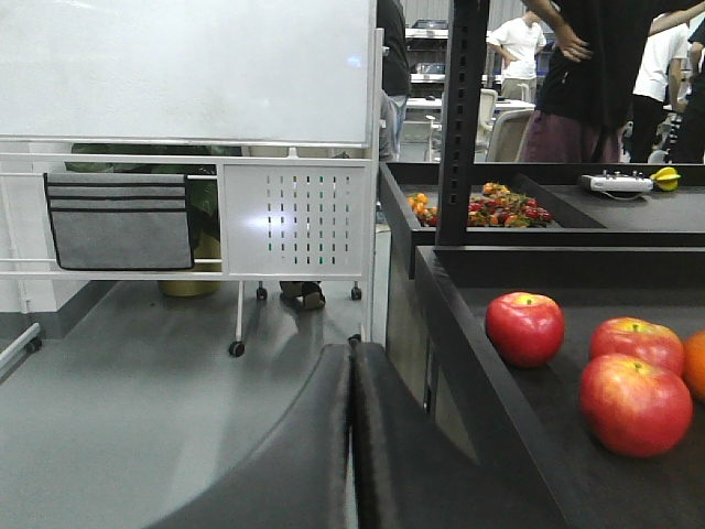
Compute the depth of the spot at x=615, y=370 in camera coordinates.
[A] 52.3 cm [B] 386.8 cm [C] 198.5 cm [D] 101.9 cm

A

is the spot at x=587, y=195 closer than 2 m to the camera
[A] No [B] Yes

B

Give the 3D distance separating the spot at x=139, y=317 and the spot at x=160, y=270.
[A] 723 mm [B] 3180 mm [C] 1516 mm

A

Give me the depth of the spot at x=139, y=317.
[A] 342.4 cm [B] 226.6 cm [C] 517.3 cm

B

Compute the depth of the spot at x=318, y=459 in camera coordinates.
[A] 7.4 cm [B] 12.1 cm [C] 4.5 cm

A

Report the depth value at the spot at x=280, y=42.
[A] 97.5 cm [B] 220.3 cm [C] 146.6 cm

C

